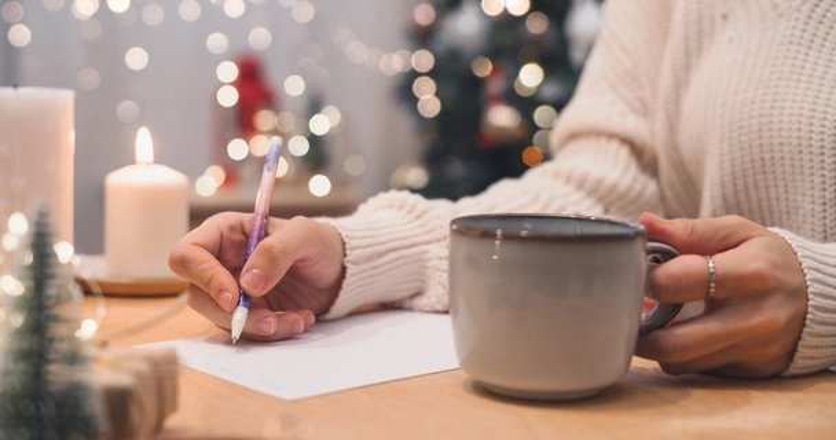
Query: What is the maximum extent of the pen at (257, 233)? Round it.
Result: 14 centimeters.
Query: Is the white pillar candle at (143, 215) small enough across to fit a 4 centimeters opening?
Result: No.
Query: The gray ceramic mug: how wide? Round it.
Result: 10 centimeters.
